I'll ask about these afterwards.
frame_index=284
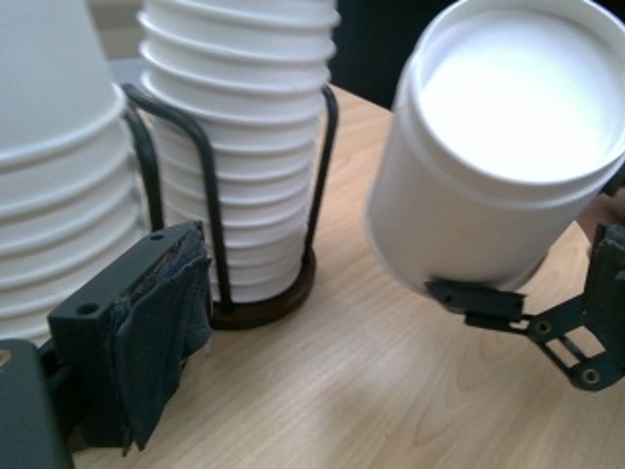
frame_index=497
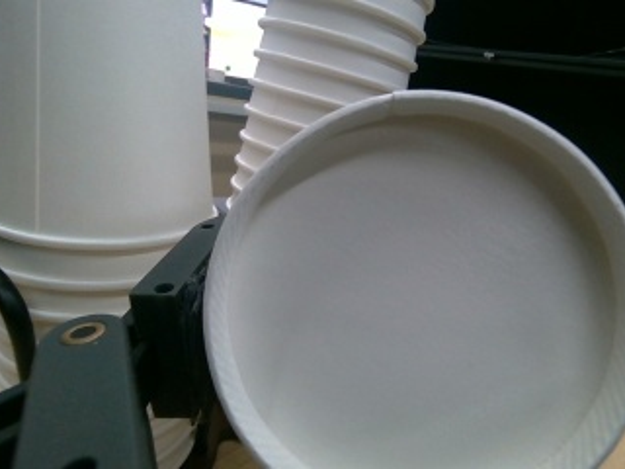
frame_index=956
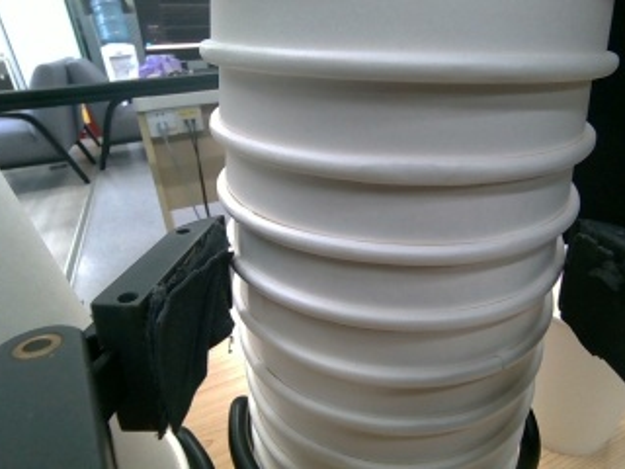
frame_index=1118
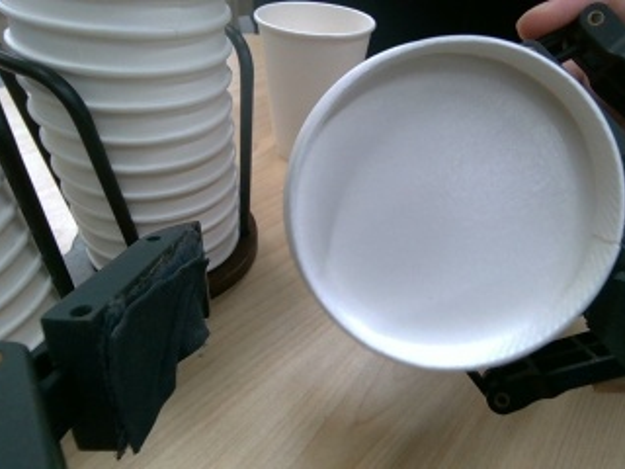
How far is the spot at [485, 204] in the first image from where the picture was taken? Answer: 12 cm
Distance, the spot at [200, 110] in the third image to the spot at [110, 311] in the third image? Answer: 149 cm
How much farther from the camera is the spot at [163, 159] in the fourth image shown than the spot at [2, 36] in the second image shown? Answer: 5 cm
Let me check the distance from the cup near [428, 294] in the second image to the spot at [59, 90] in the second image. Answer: 13 cm
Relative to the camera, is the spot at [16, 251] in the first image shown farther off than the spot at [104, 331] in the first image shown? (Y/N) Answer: Y
